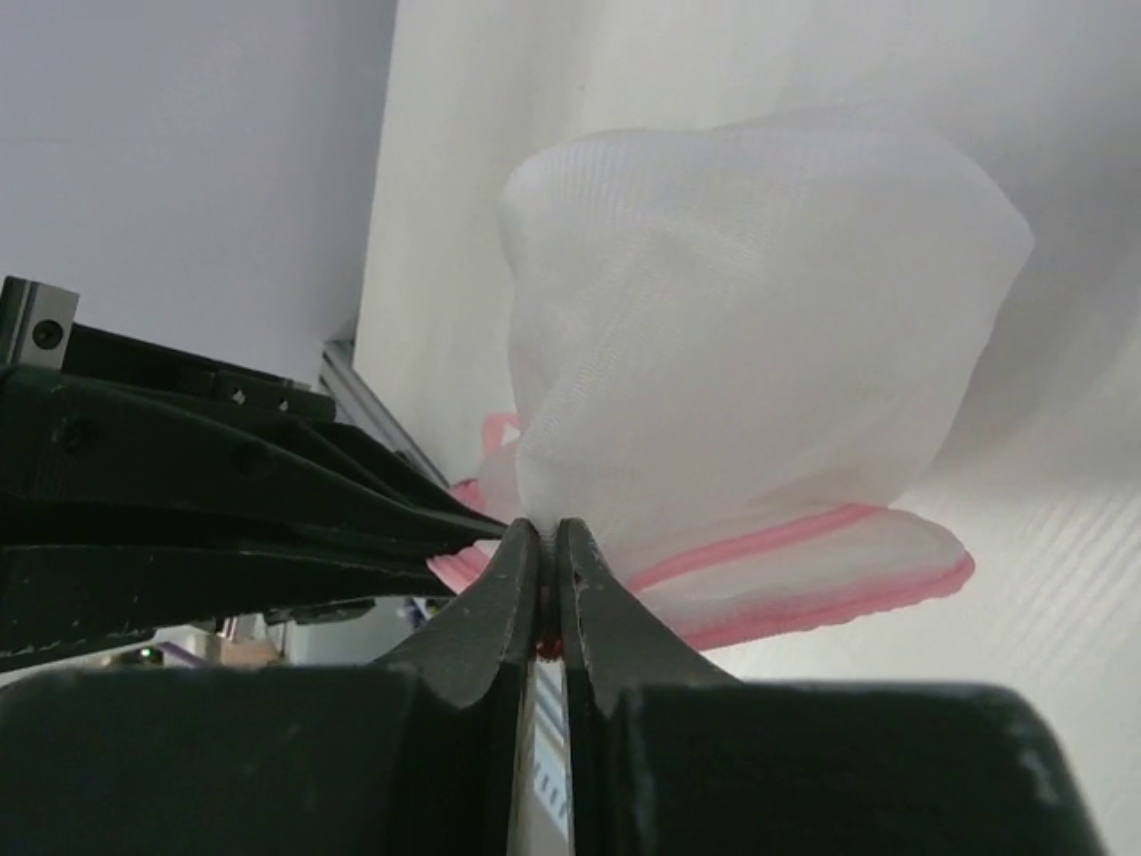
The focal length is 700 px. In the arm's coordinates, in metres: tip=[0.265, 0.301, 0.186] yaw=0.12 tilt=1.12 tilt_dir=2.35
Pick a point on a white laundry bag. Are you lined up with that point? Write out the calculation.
White laundry bag: at (667, 427)
Spot straight below the gripper: (633, 515)
Offset right in the image ~ 0.002 m
Offset up in the image ~ 0.020 m
Image right, in the arm's axes = (cos(yaw), sin(yaw)) = (cos(0.12), sin(0.12)) = (0.993, 0.120)
Image up, in the arm's axes = (-sin(yaw), cos(yaw)) = (-0.120, 0.993)
Move = offset right * image right + offset up * image up = 0.002 * (0.993, 0.120) + 0.020 * (-0.120, 0.993) = (0.000, 0.020) m
Target = tip + move = (0.265, 0.301) + (0.000, 0.020) = (0.265, 0.321) m
Length of the move = sqrt(0.000**2 + 0.020**2) = 0.02000 m
Lined up (within 0.02 m)? 0.02000 >= 0.02, so no
